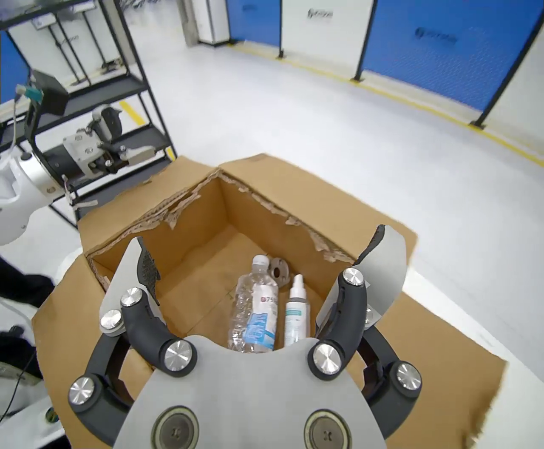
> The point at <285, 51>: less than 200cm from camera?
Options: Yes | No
No
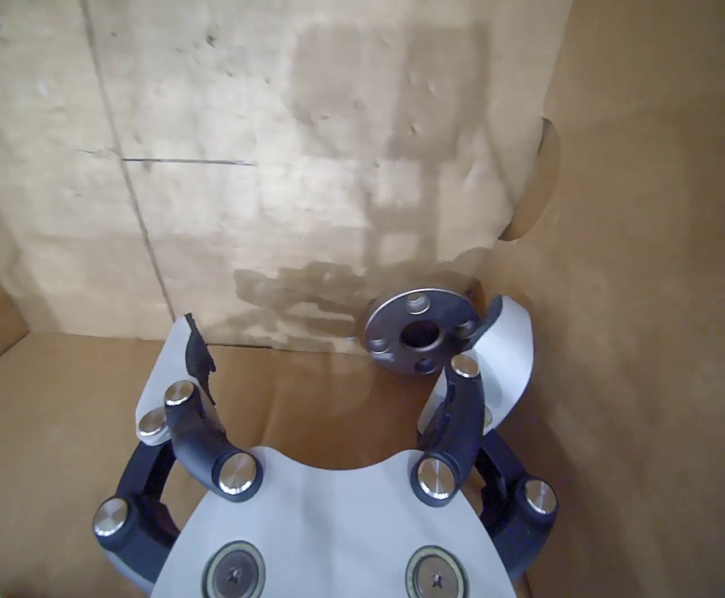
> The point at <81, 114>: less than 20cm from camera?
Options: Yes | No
Yes
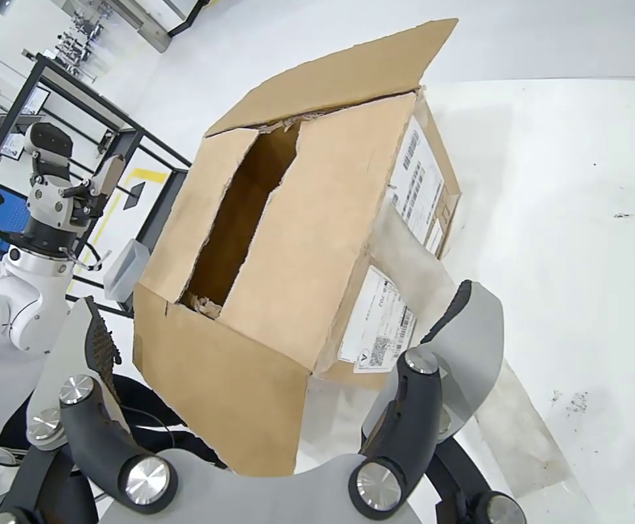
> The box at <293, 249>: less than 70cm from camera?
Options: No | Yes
Yes
